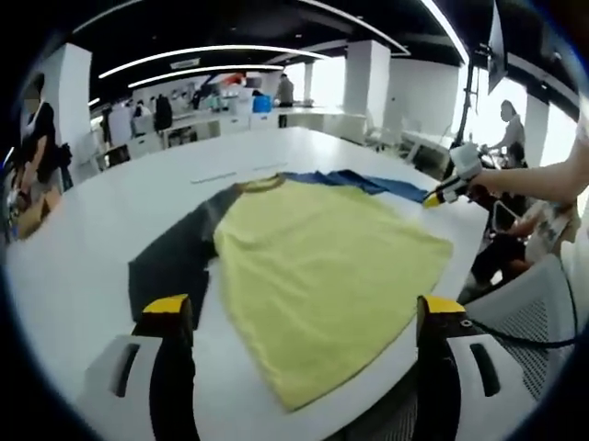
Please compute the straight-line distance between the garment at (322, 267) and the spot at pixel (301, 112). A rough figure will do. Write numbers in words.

Two hundred ninety-three centimetres.

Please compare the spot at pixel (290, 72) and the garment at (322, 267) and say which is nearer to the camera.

The garment at (322, 267).

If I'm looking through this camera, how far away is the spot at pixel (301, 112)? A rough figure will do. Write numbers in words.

Two hundred sixty-eight centimetres.

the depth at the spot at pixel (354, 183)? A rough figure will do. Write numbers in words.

Forty-eight centimetres.

